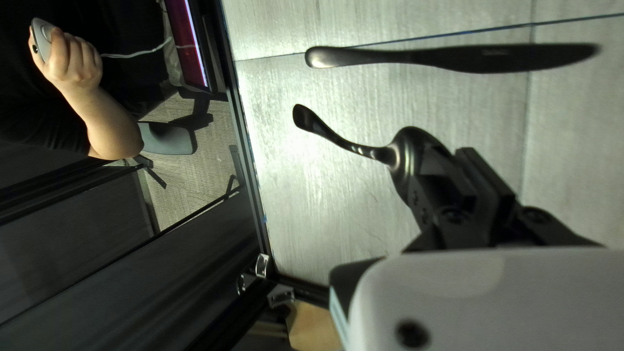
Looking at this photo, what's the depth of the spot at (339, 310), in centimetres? It's about 9.5 centimetres away.
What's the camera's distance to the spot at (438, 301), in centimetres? It's 7.3 centimetres away.
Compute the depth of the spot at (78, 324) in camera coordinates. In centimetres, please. The camera is 101.5 centimetres from the spot at (78, 324).
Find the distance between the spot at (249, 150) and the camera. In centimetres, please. Around 46.9 centimetres.
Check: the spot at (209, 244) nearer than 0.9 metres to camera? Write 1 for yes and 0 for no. 0
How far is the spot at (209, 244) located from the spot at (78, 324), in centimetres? Roughly 47.6 centimetres in a straight line.
